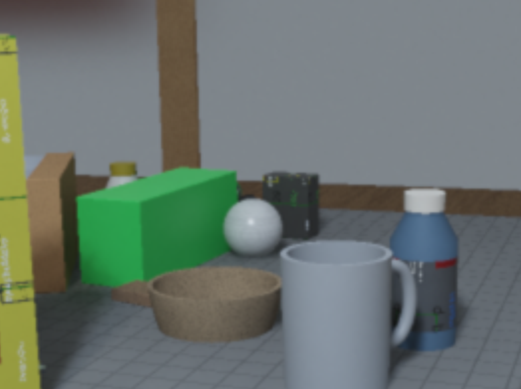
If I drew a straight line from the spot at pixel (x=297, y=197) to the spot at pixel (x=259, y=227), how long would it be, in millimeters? 122
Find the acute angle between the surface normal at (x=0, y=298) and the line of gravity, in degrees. 90
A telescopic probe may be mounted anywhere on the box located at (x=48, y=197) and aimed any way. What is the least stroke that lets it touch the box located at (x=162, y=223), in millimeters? 13
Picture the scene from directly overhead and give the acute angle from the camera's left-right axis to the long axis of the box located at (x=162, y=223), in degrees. 64
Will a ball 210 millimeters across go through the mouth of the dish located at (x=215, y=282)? No.
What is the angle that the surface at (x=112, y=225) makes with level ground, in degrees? 90
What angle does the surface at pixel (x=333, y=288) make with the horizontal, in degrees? 89
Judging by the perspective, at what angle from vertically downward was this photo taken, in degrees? 80
